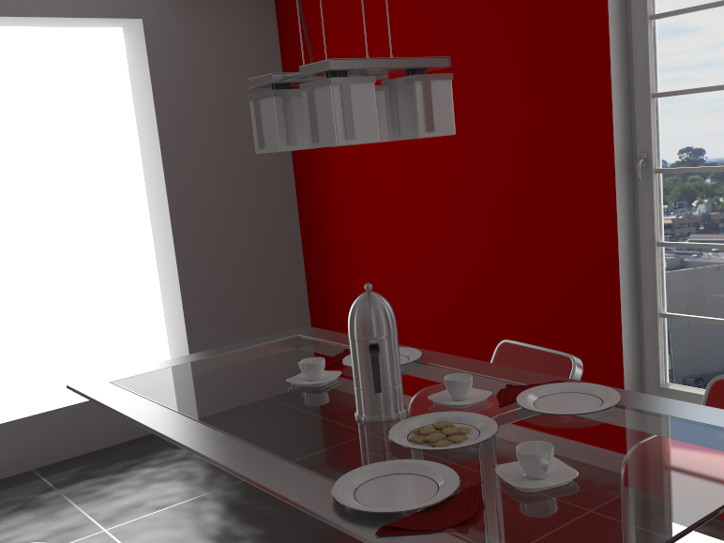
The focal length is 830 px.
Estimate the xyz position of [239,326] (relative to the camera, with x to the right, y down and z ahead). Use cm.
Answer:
(-78, 35, 531)

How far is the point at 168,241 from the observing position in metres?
5.06

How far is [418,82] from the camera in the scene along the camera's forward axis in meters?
1.64

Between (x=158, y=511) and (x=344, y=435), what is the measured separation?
8.14ft

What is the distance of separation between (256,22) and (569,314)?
2.78 m

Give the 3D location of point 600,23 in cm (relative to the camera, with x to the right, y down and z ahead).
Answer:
(99, -102, 345)

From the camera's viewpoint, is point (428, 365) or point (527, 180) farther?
point (527, 180)

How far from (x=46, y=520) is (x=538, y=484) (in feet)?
10.5

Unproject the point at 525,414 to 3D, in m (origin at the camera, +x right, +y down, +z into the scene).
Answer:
(0.34, 0.29, 1.69)

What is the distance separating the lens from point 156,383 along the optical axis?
7.33 ft

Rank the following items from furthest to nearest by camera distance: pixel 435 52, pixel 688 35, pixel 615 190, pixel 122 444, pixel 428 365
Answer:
pixel 122 444
pixel 435 52
pixel 615 190
pixel 688 35
pixel 428 365

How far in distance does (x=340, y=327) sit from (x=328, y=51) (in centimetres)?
171

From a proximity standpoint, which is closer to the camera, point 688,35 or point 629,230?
point 688,35

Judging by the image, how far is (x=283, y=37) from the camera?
531 centimetres

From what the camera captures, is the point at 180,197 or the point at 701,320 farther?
the point at 180,197

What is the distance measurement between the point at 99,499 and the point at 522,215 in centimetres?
247

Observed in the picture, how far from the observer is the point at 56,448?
4.65 m

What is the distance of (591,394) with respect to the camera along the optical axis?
1.77 m

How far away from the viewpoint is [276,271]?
5.45 metres

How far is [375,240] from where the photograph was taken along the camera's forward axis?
4.91m

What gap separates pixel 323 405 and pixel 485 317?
8.20 ft

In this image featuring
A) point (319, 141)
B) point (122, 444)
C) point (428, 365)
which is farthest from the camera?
point (122, 444)

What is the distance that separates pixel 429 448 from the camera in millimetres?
1516
